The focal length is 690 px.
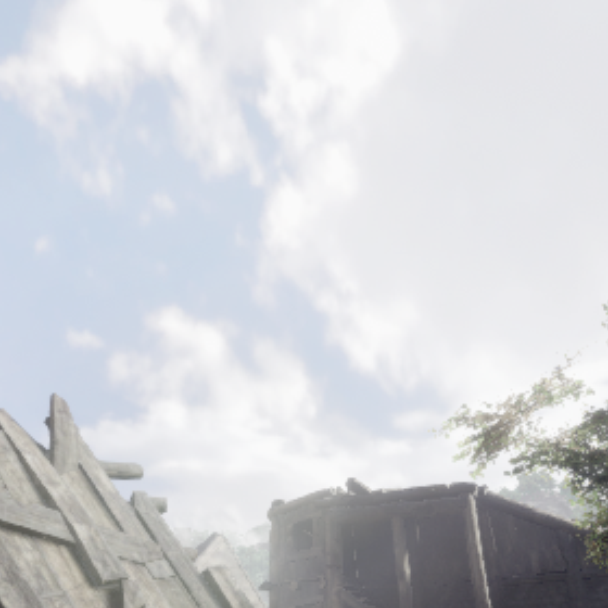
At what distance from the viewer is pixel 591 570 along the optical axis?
68.3 feet

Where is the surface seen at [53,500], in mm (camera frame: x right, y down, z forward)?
(-2599, 2063, 6765)

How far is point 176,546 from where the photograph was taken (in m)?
7.65

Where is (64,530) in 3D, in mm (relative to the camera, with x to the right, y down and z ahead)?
(-2403, 2292, 6480)

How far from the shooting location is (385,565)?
23.1 m

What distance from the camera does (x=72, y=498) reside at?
7043 mm

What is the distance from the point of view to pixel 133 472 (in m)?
8.60

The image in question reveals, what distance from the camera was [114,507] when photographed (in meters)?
7.47

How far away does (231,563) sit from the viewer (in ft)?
95.9

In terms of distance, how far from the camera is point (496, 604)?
2114 centimetres

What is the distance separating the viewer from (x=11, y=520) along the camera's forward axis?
20.0ft

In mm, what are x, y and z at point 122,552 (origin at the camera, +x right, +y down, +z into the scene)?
(-1918, 2650, 6833)
